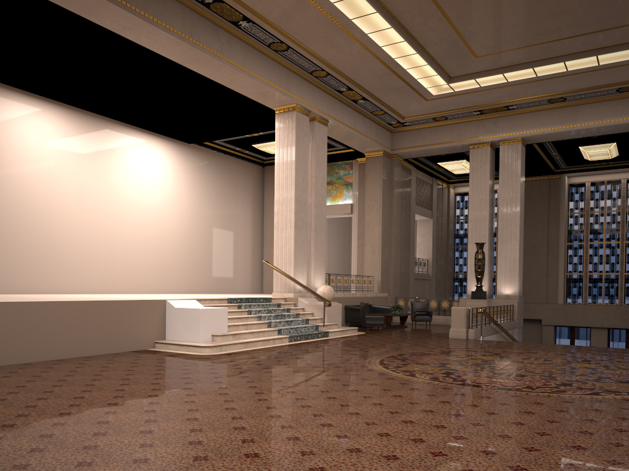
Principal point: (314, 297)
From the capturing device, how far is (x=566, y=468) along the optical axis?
3784mm

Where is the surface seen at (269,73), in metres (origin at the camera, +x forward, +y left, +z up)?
(13.82, 1.15, 5.74)

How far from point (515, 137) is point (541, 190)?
690 centimetres

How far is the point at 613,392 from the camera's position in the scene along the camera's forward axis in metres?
6.72

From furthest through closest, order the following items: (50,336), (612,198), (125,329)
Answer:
(612,198) → (125,329) → (50,336)

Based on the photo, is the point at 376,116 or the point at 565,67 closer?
the point at 565,67

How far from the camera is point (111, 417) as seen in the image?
508 cm

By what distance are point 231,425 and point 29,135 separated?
12980 millimetres

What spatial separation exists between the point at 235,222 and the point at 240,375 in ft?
48.5

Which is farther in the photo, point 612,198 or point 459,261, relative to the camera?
point 459,261

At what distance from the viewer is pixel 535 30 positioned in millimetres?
12832

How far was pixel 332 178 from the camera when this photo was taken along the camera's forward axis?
72.0 ft

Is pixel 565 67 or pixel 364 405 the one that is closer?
pixel 364 405

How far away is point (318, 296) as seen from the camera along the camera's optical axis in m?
13.9

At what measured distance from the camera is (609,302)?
23.2 meters

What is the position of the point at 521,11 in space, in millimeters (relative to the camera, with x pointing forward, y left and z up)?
(11971, -4572, 6340)

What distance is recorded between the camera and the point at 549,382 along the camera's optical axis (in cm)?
738

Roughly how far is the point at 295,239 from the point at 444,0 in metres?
6.81

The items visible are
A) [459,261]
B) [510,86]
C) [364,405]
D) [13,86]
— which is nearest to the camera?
[364,405]

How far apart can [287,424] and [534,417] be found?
243 centimetres

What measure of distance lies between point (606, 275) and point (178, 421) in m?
23.0

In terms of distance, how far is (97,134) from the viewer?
16.2 m

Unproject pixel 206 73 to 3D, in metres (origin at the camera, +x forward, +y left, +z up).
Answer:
(12.94, 2.58, 5.37)
